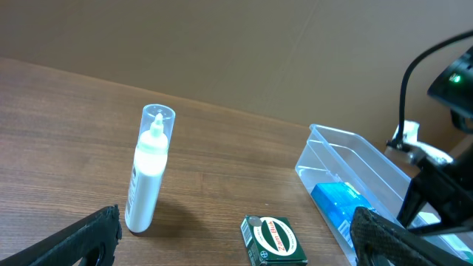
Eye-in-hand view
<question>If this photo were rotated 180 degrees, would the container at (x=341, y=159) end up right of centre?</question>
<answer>no</answer>
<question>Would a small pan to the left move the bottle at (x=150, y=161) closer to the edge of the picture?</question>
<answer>no</answer>
